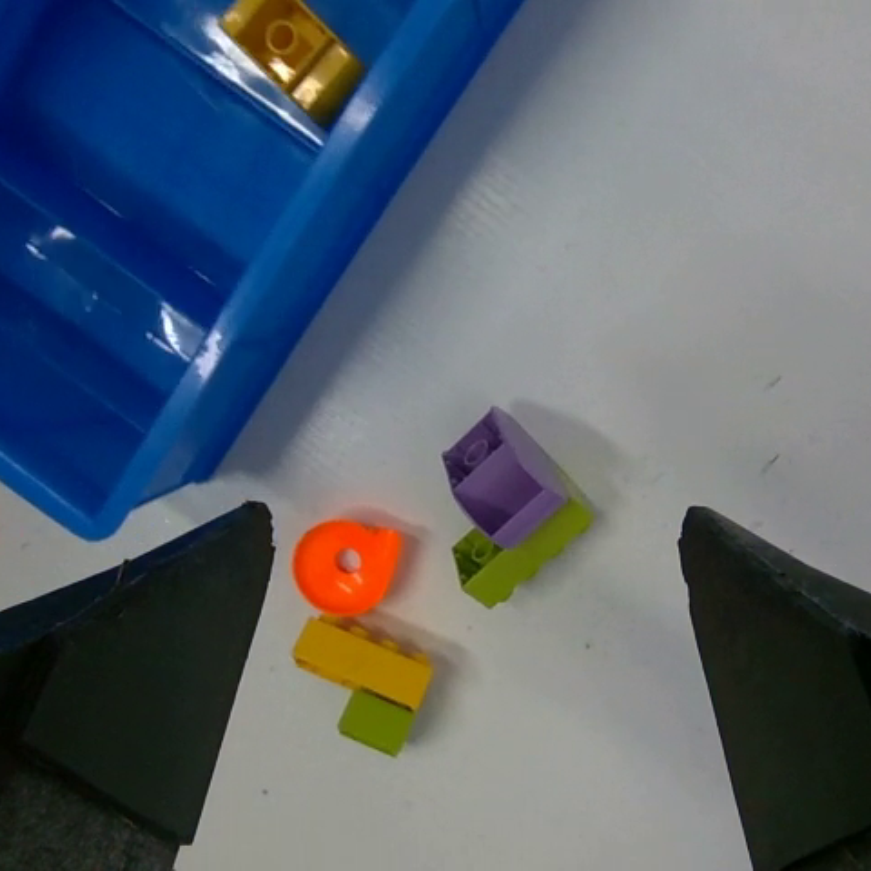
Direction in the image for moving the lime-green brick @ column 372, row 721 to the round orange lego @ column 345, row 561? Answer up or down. up
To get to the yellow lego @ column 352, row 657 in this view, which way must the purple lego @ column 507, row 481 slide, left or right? left
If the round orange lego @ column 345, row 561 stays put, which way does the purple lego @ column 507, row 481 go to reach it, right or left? left
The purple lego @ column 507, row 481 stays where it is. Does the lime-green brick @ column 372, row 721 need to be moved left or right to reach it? right
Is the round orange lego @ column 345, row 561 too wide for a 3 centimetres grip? Yes
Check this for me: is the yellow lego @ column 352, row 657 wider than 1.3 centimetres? Yes
